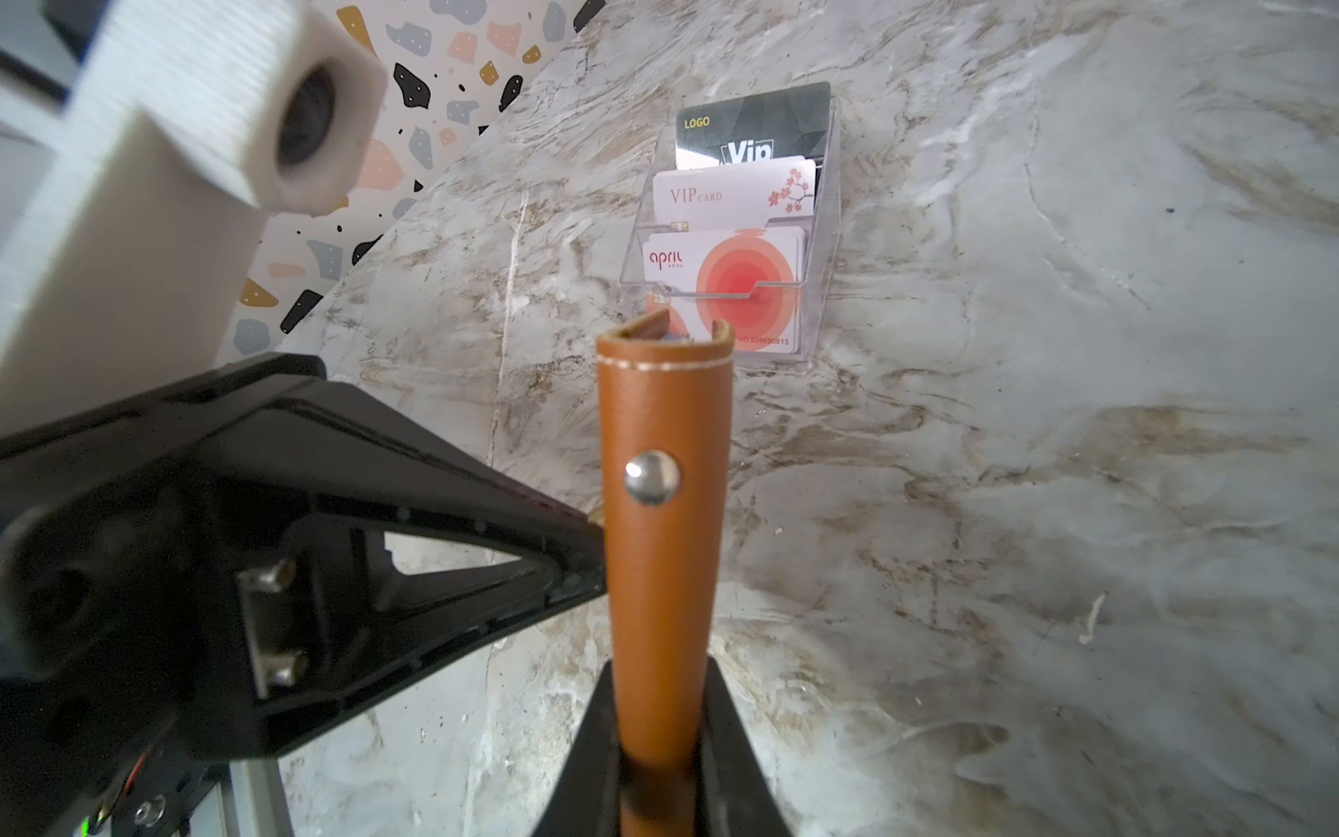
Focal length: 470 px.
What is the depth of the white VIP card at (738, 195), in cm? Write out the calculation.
Physical size ≈ 8.9 cm
Opposite edges: (653, 205), (815, 188)
Apparent size = √((815 - 653)² + (205 - 188)²) = 163 px
Depth = focal length · physical size / apparent size = 470 · 8.9 / 163 = 25.7 cm
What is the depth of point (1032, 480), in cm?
18.6
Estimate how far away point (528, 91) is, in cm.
52.9
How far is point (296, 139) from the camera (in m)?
0.081
